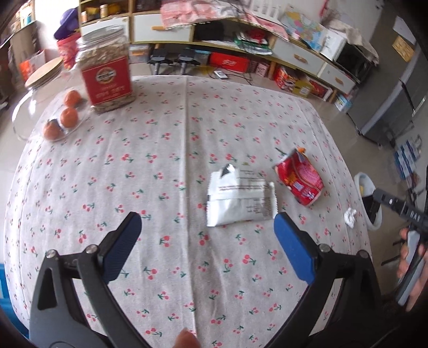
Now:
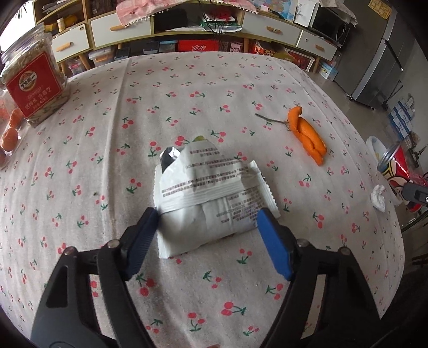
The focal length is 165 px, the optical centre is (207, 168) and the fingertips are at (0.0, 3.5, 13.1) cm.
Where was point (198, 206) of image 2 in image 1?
[238, 199]
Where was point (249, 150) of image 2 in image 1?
[268, 171]
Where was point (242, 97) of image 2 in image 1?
[268, 132]
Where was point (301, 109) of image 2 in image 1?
[304, 150]
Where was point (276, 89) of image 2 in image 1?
[291, 129]
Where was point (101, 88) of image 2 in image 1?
[168, 100]
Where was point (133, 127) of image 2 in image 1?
[199, 141]
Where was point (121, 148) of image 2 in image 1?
[192, 154]
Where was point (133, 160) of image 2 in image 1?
[200, 163]
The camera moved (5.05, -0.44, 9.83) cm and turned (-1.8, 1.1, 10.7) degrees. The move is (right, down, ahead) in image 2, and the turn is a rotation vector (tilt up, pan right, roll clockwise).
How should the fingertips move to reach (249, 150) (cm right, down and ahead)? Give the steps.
In image 1: (268, 171)
Lens distortion: too large to triangulate
Estimated depth ≈ 15.7 cm
Right of the camera ≈ 4.2 cm
Down from the camera ≈ -1.7 cm
Offset = (right, down, depth) - fingertips = (4.2, -1.7, 15.7) - (0.0, 3.5, 13.1) = (4.2, -5.2, 2.6) cm
If I closed now, would that point be between the fingertips? no
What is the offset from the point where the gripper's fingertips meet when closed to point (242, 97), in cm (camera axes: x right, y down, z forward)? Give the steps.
In image 1: (268, 132)
Lens distortion: too large to triangulate
Estimated depth ≈ 19.9 cm
Right of the camera ≈ 4.7 cm
Down from the camera ≈ -9.4 cm
Offset = (right, down, depth) - fingertips = (4.7, -9.4, 19.9) - (0.0, 3.5, 13.1) = (4.7, -12.9, 6.8) cm
If I closed now, would that point be between the fingertips? no
